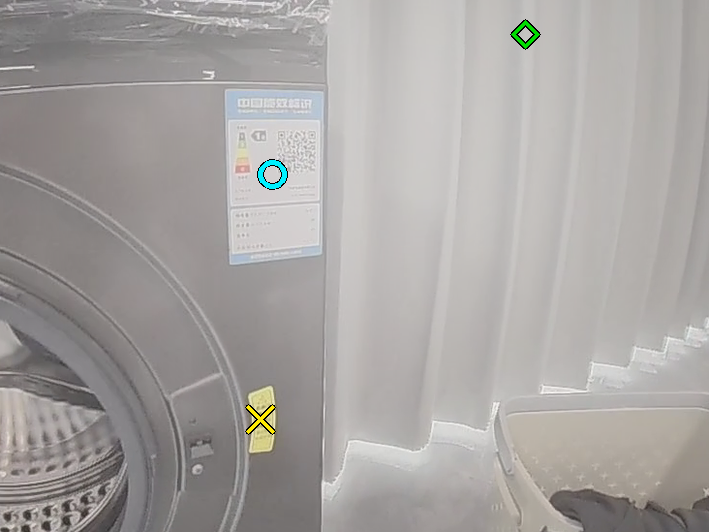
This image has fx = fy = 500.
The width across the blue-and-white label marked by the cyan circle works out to 62 mm.
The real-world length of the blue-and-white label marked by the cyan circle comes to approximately 109 mm.
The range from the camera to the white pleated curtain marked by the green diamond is 834 mm.
